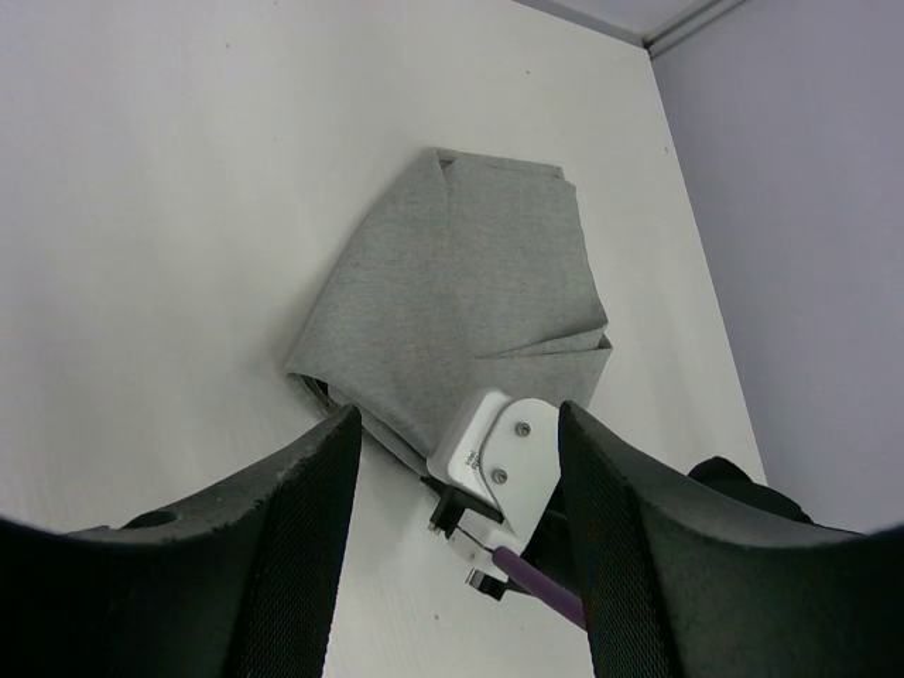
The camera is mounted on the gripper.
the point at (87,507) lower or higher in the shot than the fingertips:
Lower.
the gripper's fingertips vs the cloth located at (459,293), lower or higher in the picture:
Lower.
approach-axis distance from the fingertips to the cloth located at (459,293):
0.222 m.
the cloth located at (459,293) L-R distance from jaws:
Right: 0.002 m.
